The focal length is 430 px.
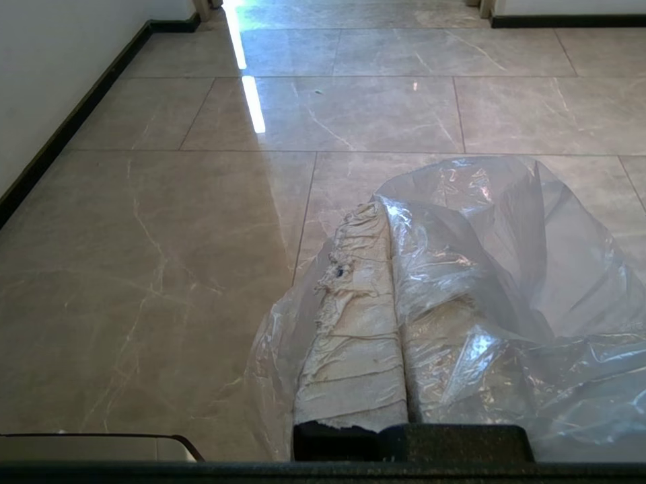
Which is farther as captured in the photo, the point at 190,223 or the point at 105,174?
the point at 105,174

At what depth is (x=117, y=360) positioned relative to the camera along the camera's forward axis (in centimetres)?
85.6

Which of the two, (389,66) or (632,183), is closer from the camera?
(632,183)

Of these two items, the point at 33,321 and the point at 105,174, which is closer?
the point at 33,321

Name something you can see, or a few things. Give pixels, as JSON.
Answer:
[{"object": "trash bag", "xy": [522, 282]}]

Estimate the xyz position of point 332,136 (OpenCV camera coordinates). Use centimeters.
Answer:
(2.7, -30.6, 126.6)

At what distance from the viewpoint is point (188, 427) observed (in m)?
0.758

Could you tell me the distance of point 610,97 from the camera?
4.244 feet

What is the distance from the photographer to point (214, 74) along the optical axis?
155.6 centimetres

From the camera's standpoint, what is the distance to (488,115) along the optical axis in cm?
127.8

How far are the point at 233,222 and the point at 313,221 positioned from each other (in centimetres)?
19.5

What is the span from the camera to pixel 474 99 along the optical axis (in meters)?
1.336

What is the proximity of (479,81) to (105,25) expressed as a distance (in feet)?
4.202

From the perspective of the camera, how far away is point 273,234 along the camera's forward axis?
1.034 m

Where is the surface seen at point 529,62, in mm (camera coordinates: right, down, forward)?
(713, -620, 1457)

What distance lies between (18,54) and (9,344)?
77.2 cm

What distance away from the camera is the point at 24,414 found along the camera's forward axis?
0.803 metres

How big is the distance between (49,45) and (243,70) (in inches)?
22.47
